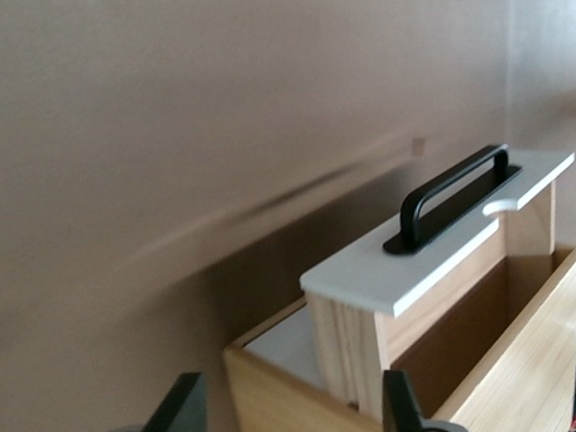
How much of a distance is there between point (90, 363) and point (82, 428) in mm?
50

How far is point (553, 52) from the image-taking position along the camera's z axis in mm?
907

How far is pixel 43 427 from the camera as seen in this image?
0.353 meters

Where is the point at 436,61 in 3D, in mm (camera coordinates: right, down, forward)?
(193, -201, 620)

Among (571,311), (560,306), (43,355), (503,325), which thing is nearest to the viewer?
(43,355)

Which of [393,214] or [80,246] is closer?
[80,246]

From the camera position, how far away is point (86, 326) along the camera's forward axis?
0.361 meters

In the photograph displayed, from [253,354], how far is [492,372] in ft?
0.654

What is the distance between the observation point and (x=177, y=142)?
38.5cm

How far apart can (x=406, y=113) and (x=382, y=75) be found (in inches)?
2.68

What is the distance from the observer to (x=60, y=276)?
34.2 centimetres

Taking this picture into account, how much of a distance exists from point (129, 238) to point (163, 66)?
129mm

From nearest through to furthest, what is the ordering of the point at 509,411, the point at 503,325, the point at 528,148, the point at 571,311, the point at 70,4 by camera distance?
the point at 70,4 → the point at 509,411 → the point at 571,311 → the point at 503,325 → the point at 528,148

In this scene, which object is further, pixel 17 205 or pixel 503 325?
pixel 503 325

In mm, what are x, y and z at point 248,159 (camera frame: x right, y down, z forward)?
(-34, -50, 435)

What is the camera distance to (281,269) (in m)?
0.489

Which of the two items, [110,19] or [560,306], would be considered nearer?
[110,19]

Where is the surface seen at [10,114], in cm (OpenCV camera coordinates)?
(-16.6, -6.1, 30.5)

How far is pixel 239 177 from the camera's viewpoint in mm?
432

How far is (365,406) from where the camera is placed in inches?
13.63

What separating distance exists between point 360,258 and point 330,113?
0.655 ft

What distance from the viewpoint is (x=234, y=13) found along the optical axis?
399mm

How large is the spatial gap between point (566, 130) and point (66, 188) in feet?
3.456
